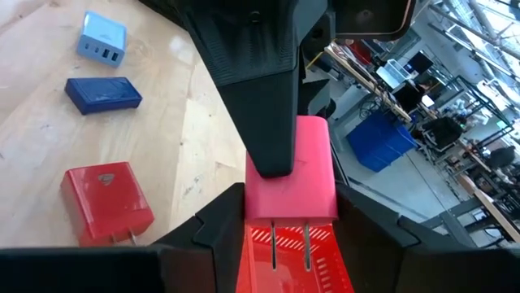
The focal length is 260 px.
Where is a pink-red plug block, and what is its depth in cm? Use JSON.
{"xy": [109, 210], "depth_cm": 18.1}
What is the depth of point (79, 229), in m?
0.176
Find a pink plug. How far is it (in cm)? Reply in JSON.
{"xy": [289, 200], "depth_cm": 8.7}
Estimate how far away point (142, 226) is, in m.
0.199
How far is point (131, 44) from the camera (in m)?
0.369
